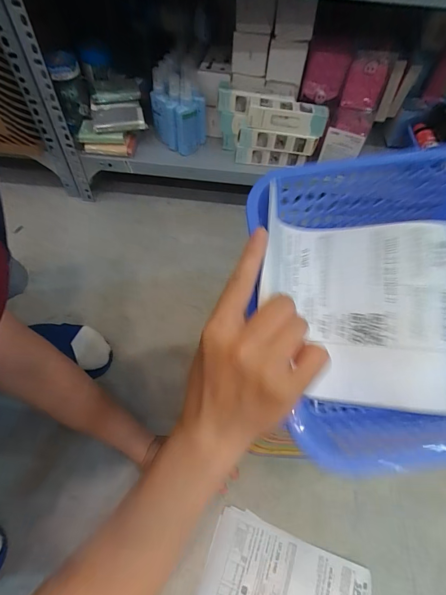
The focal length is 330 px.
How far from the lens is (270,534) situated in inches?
18.49

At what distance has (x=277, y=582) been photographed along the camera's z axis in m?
0.442

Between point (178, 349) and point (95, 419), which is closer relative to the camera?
point (95, 419)

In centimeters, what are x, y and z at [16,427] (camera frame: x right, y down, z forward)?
(-32.0, 20.1, 51.9)

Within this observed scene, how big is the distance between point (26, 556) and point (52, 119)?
0.703m

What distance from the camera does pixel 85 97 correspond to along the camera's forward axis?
2.206ft

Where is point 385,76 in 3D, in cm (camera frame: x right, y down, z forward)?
(29.8, -40.6, 61.3)

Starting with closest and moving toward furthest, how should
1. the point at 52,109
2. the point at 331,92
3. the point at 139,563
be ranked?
1. the point at 139,563
2. the point at 52,109
3. the point at 331,92

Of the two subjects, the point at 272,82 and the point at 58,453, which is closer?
the point at 58,453

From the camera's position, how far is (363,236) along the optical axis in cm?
29.2

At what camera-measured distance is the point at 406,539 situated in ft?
1.564

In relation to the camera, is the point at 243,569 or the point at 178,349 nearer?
the point at 243,569

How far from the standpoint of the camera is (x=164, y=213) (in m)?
0.812

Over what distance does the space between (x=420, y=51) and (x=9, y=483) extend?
1033 mm

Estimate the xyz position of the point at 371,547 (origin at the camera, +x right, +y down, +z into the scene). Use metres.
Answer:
(0.209, 0.353, 0.471)

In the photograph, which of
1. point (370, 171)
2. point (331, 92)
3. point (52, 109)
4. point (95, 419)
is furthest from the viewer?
point (331, 92)

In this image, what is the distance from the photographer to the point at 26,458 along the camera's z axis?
504 mm

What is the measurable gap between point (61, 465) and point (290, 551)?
0.353m

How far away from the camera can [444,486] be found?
51.0 centimetres

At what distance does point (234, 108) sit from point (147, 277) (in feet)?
1.261

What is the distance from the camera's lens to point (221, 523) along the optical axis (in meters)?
0.472

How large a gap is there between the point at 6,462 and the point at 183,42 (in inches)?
32.85

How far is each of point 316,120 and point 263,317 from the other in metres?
0.551
